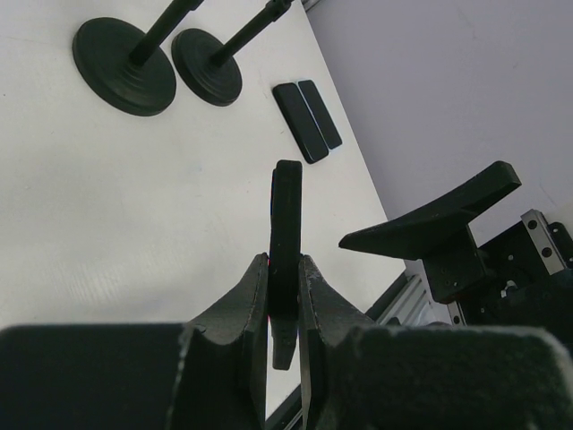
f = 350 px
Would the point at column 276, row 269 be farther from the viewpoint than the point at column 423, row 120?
no
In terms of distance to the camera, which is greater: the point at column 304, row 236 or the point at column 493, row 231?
the point at column 493, row 231
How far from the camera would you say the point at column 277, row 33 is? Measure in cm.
68.8 centimetres
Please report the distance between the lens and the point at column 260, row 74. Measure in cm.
59.8 centimetres
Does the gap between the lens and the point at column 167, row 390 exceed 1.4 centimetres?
yes
